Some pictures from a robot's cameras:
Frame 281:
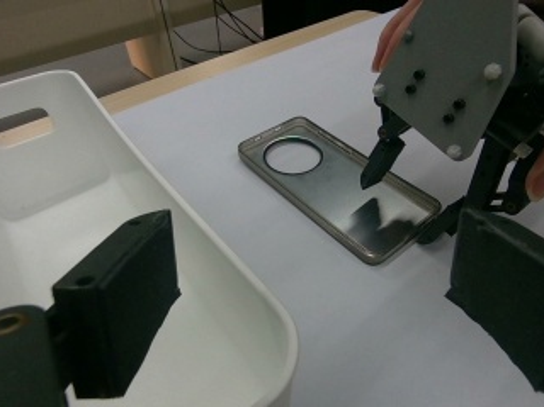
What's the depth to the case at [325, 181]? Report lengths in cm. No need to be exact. Roughly 31 cm
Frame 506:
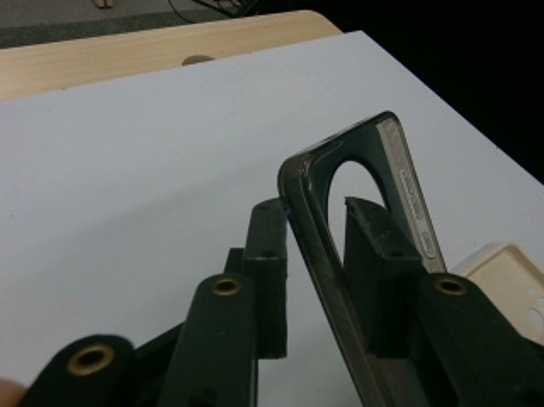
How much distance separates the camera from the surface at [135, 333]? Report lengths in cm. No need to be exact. Roughly 23 cm
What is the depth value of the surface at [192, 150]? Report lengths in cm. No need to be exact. Roughly 32 cm
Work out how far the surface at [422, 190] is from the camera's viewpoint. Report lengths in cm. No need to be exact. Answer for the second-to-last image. Roughly 29 cm
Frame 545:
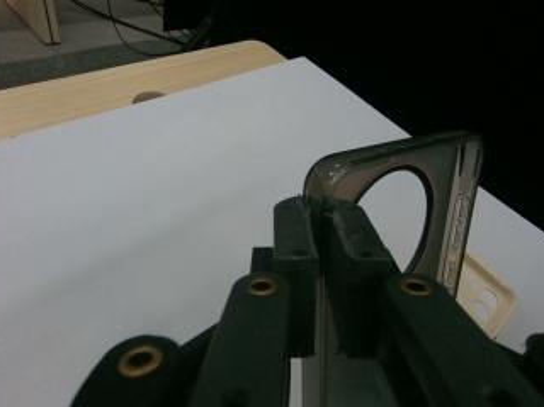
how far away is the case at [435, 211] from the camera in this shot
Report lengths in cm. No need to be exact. Roughly 16 cm
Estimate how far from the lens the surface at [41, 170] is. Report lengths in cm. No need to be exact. Roughly 32 cm
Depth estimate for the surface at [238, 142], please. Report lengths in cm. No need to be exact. Roughly 40 cm
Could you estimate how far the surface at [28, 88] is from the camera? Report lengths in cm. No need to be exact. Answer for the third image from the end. Roughly 26 cm
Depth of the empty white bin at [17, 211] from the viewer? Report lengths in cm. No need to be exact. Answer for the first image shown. Roughly 29 cm
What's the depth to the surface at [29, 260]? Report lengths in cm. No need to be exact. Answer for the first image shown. Roughly 26 cm
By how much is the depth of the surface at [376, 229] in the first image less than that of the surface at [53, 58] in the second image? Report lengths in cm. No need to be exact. 11 cm
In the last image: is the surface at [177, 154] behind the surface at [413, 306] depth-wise Yes
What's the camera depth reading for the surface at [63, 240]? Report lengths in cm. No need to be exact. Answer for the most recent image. Roughly 28 cm
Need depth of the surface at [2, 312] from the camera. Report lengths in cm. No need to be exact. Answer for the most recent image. Roughly 24 cm
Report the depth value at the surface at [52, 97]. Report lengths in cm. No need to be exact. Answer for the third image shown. Roughly 41 cm
